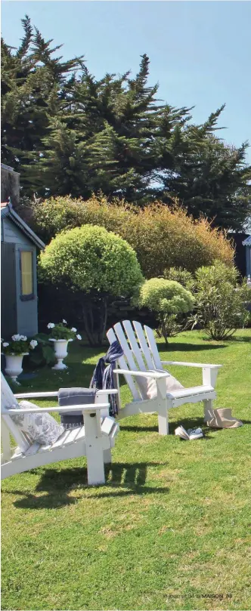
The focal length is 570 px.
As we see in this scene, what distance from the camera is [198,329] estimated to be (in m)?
14.6

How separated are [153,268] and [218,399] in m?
8.98

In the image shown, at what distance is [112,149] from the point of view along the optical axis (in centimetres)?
2364

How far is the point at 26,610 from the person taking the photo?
2.54 meters

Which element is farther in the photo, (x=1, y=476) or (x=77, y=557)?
(x=1, y=476)

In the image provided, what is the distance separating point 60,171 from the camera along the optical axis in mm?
22141

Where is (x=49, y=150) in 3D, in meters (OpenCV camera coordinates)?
(-3.02, -6.16, 22.45)

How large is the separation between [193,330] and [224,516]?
11.2 m

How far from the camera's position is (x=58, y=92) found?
25.6 metres

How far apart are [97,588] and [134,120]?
24479mm

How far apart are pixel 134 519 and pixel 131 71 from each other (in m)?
26.2

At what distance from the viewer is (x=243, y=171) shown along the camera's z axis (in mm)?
25828

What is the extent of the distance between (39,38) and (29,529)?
2636cm

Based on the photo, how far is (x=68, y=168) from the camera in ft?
72.3

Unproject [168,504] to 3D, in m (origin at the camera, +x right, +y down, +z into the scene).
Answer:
(0.27, 1.27, 3.60)

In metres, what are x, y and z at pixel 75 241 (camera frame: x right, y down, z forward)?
(-1.01, -1.29, 11.34)

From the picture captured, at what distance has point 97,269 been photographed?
36.9 feet

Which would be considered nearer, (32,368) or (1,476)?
(1,476)

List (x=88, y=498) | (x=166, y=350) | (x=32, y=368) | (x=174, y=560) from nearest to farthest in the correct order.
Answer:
(x=174, y=560) → (x=88, y=498) → (x=32, y=368) → (x=166, y=350)

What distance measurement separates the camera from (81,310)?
44.1 feet

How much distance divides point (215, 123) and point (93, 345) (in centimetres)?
1768

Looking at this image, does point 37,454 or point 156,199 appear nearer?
point 37,454

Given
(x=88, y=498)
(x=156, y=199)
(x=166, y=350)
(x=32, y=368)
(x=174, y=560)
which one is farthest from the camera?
(x=156, y=199)
